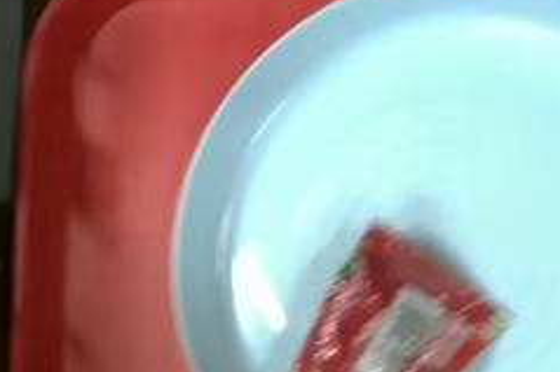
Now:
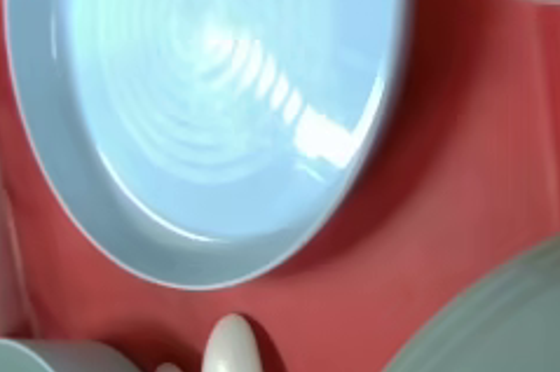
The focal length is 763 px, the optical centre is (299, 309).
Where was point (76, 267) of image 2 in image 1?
out of view
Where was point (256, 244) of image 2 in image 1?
out of view
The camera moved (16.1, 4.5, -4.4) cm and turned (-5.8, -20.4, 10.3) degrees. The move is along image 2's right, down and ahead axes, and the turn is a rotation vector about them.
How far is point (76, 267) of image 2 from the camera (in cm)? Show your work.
Same point in image 1: out of view, so can't triangulate
Depth ≈ 34.8 cm
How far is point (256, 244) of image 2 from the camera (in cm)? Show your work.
Same point in image 1: out of view, so can't triangulate
Depth ≈ 26.6 cm
